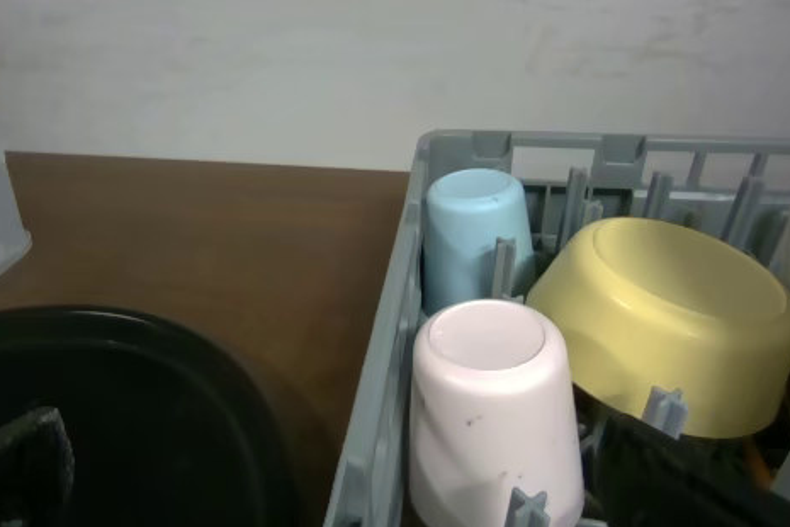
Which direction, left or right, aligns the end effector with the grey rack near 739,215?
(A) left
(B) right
(B)
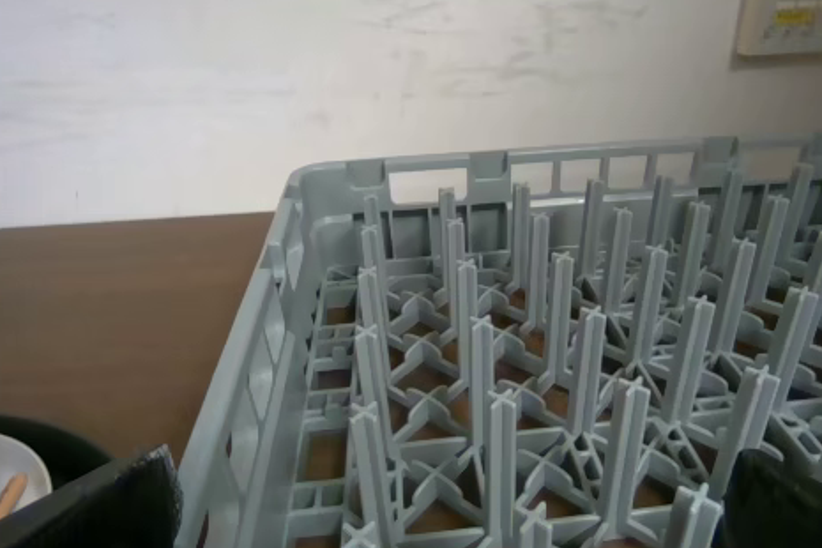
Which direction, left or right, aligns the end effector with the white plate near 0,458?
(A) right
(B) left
(B)
